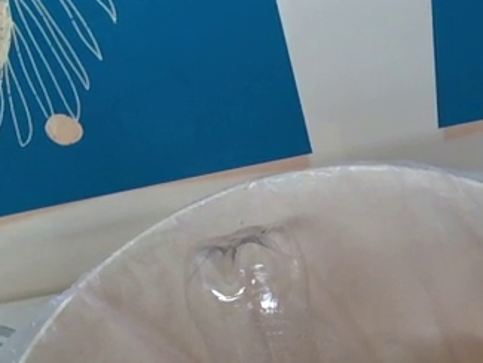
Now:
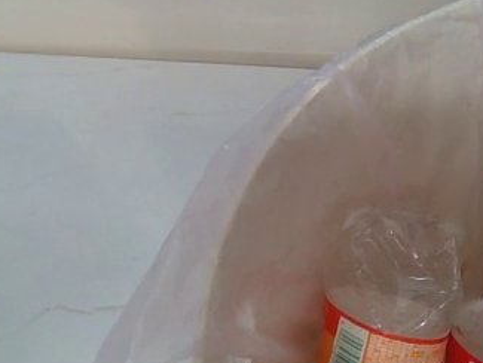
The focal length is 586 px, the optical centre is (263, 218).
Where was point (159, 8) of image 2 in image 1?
[42, 253]
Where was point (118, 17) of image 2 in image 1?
[9, 268]
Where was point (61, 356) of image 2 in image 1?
out of view
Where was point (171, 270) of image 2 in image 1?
out of view
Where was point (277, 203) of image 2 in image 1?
out of view
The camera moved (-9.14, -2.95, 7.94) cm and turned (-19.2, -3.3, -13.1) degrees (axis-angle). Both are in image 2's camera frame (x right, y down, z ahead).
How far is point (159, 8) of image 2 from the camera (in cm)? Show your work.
Match in image 1: (42, 253)
Lens distortion: small
Without the rotation = (42, 253) rotated by (19.2, 3.3, 13.1) degrees = (90, 5)
Shift in x = 90 − 159 = -69 px
Pixels from centre = 90 − 263 = -173 px
Depth = (focal length × move right − pixels from centre × move ahead) ÷ shift = (586 × (-9.14) − (-173) × 7.94) ÷ (-69) = (-5356.04 − (-1373.62)) ÷ (-69) = -3982.42 ÷ (-69) = 57.7 cm
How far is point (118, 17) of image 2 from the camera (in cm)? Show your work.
Match in image 1: (9, 268)
Lens distortion: small
Without the rotation = (9, 268) rotated by (19.2, 3.3, 13.1) degrees = (56, 14)
Shift in x = 56 − 118 = -62 px
Pixels from centre = 56 − 263 = -207 px
Depth = (focal length × move right − pixels from centre × move ahead) ÷ shift = (586 × (-9.14) − (-207) × 7.94) ÷ (-62) = (-5356.04 − (-1643.58)) ÷ (-62) = -3712.46 ÷ (-62) = 59.9 cm
